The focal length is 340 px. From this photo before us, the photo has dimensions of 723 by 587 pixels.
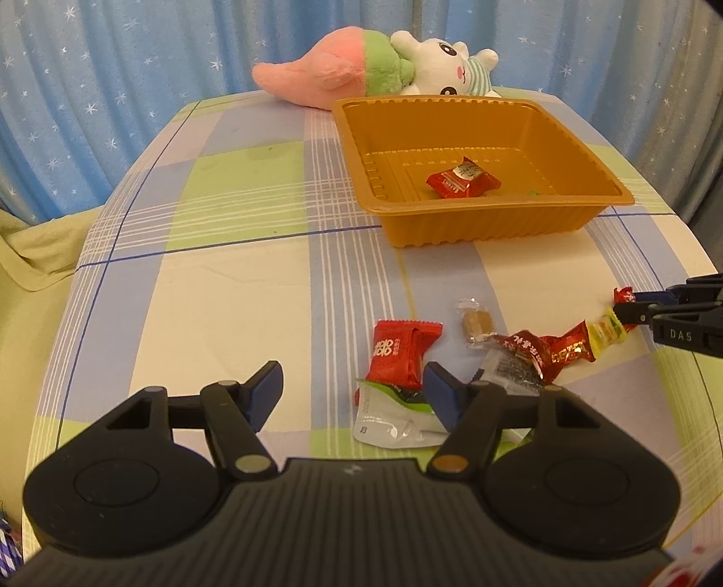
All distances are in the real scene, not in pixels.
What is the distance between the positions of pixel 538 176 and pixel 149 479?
17.37 inches

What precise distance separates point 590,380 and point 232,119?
0.58 metres

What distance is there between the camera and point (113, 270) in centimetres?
29.0

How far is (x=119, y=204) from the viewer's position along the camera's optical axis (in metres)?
0.35

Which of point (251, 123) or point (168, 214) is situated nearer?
point (168, 214)

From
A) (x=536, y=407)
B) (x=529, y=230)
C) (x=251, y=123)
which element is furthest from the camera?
(x=251, y=123)

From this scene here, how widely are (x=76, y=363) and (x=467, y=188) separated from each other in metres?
0.40

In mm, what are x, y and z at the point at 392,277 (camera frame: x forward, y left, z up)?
(273, -32, 7)

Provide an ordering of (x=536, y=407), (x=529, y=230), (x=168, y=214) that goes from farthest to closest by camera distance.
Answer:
(x=168, y=214) → (x=529, y=230) → (x=536, y=407)

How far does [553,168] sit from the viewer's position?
0.34 m

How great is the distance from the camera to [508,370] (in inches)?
7.87

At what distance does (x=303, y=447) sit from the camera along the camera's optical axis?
194mm

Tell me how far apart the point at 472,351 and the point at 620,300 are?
0.501ft

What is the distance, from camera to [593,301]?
9.82 inches

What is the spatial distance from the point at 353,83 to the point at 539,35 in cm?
49.9

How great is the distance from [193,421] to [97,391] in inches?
8.52

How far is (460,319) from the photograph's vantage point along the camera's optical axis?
0.813 ft

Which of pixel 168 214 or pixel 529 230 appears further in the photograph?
pixel 168 214

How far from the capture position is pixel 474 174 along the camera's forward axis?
0.30m

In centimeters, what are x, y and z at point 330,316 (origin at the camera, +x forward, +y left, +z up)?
(25.3, 1.7, -2.2)

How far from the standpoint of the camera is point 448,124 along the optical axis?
14.39 inches

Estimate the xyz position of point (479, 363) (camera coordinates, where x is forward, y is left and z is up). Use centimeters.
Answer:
(22.5, -9.0, -5.5)

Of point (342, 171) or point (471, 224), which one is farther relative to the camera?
point (342, 171)
